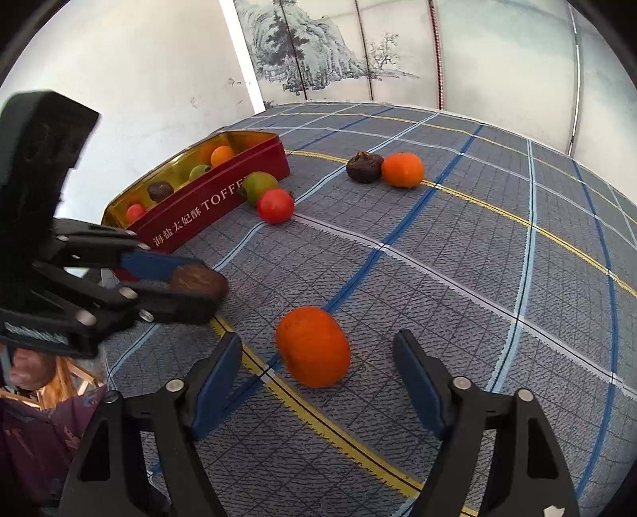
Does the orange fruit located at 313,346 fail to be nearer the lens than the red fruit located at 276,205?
No
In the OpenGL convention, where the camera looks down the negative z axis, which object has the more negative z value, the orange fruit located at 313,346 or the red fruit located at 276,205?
The red fruit
